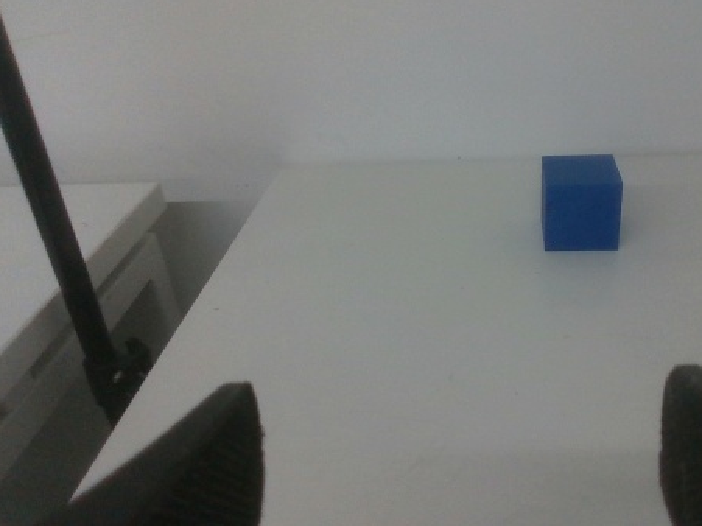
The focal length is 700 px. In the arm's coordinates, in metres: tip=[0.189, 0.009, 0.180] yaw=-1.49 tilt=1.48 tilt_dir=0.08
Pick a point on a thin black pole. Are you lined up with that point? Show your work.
Thin black pole: at (41, 184)
Going straight down, the gripper lands: below the picture
Error right in the picture: about -0.235 m
Error up in the picture: about 0.291 m
Picture right, in the arm's axes = (cos(yaw), sin(yaw)) = (cos(-1.49), sin(-1.49)) = (0.081, -0.997)
Picture up, in the arm's axes = (-sin(yaw), cos(yaw)) = (0.997, 0.081)
Move = error right * picture right + error up * picture up = -0.235 * (0.081, -0.997) + 0.291 * (0.997, 0.081) = (0.271, 0.258) m
New position = tip + move = (0.189, 0.009) + (0.271, 0.258) = (0.460, 0.267) m
Distance to move = sqrt(0.271^2 + 0.258^2) = 0.374 m
Lined up (within 0.02 m)? 0.374 >= 0.02, so no
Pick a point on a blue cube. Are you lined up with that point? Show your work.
Blue cube: at (581, 201)
Going straight down, the gripper lands: below the picture
Error right in the picture: about 0.082 m
Error up in the picture: about 0.324 m
Picture right, in the arm's axes = (cos(yaw), sin(yaw)) = (cos(-1.49), sin(-1.49)) = (0.081, -0.997)
Picture up, in the arm's axes = (-sin(yaw), cos(yaw)) = (0.997, 0.081)
Move = error right * picture right + error up * picture up = 0.082 * (0.081, -0.997) + 0.324 * (0.997, 0.081) = (0.330, -0.056) m
New position = tip + move = (0.189, 0.009) + (0.330, -0.056) = (0.519, -0.047) m
Distance to move = sqrt(0.330^2 + (-0.056)^2) = 0.335 m
Lined up (within 0.02 m)? 0.335 >= 0.02, so no
